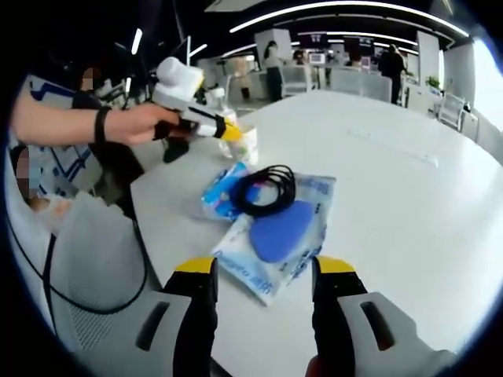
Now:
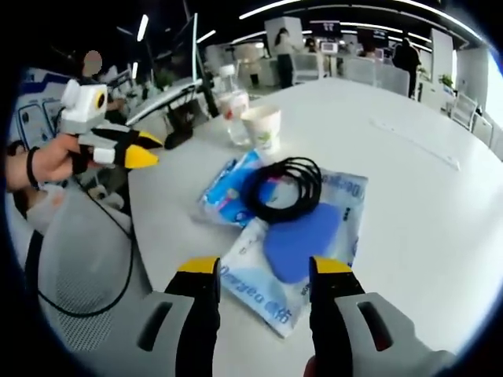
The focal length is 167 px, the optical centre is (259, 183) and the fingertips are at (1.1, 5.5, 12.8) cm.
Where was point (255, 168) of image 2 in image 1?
[243, 176]
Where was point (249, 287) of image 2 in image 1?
[238, 265]
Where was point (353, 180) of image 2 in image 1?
[323, 181]
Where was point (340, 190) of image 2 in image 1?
[312, 189]
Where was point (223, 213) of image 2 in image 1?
[217, 210]
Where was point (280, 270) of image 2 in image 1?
[262, 253]
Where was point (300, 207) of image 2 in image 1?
[279, 204]
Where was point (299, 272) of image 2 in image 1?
[278, 255]
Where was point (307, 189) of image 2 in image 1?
[285, 190]
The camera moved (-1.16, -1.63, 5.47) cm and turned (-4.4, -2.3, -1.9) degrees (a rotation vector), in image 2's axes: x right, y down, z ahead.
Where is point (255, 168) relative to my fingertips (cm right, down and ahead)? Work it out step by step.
In image 1: (243, 176)
Lens distortion: small
Without the rotation = (243, 176) rotated by (4.4, 2.3, 1.9) degrees = (250, 163)
Parallax in x = 250 - 255 = -5 px, too small to triangulate
Depth by eye ≈ 27.2 cm
Right of the camera = (x - centre x) · depth / focal length = (255 - 259) · 27.2 / 167 = -0.7 cm
Down from the camera = (y - centre y) · depth / focal length = (168 - 183) · 27.2 / 167 = -2.4 cm
From the fingertips = (right, down, depth) - fingertips = (-0.7, -2.4, 27.2) - (1.1, 5.5, 12.8) = (-1.8, -7.9, 14.4) cm
Is that point where the fingertips would close? no
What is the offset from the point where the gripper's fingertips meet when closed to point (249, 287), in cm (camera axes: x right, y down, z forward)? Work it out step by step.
In image 1: (238, 265)
Lens distortion: too large to triangulate
Depth by eye ≈ 14.1 cm
Right of the camera ≈ -1.0 cm
Down from the camera ≈ 10.3 cm
From the fingertips = (right, down, depth) - fingertips = (-1.0, 10.3, 14.1) - (1.1, 5.5, 12.8) = (-2.1, 4.8, 1.3) cm
Is that point where the fingertips would close? no
